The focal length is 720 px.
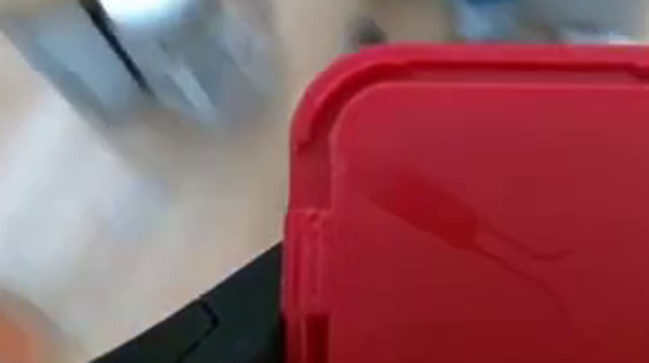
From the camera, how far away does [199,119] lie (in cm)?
40.8

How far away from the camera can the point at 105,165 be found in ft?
1.40

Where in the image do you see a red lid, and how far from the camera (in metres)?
[520,250], 0.066 metres

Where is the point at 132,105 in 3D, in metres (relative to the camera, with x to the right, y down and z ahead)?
(-0.107, -0.044, 0.430)

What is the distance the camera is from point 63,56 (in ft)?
1.24

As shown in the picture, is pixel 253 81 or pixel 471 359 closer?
pixel 471 359

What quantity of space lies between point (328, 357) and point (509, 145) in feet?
0.09

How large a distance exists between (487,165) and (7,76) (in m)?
0.46

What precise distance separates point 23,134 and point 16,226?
0.06 m

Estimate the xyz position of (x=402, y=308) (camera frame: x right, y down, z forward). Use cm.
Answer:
(0.7, 1.2, 6.7)

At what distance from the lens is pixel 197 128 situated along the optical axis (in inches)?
16.76

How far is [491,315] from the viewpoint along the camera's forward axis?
66mm

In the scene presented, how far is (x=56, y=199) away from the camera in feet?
1.39

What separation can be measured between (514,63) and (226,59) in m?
0.32

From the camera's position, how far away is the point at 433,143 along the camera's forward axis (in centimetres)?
6.9

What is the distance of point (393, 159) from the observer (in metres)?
0.07

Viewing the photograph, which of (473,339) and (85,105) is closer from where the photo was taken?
(473,339)

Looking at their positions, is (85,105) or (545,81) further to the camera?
(85,105)
